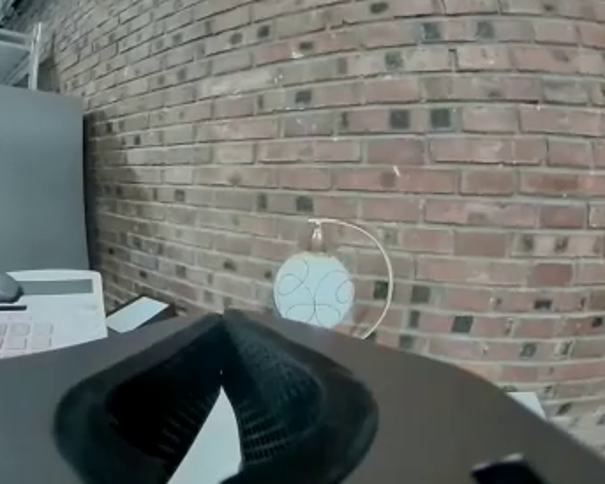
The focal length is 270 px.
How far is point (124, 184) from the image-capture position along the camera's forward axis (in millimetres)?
750

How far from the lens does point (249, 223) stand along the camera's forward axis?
64.9cm

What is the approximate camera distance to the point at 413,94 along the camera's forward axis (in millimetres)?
477

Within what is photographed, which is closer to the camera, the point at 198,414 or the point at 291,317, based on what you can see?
the point at 198,414

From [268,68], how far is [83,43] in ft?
3.006

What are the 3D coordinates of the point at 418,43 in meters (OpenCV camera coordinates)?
(0.257, -0.372, 0.441)

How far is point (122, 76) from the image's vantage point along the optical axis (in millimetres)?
642

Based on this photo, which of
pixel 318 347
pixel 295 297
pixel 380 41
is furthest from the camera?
pixel 380 41

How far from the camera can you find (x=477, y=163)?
48.5 centimetres

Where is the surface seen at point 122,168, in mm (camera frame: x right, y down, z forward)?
(-600, -229, 735)

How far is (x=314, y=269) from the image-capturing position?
0.427 m

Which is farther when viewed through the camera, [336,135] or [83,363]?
[336,135]

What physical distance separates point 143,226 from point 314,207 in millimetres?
565

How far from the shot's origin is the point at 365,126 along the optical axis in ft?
1.701

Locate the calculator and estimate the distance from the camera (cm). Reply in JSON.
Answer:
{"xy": [39, 317], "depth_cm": 17.1}

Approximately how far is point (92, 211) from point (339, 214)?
0.931 m

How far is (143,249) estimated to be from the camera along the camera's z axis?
788 mm

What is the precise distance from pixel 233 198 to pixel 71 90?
95.7cm
